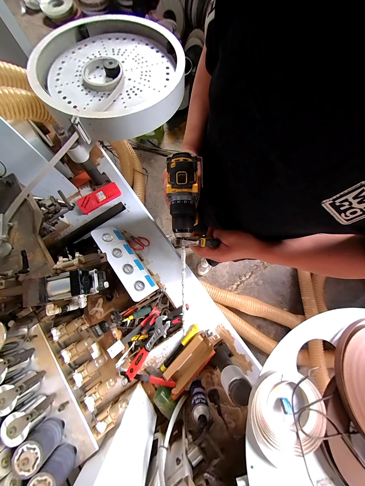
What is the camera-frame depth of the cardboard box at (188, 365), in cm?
74.2
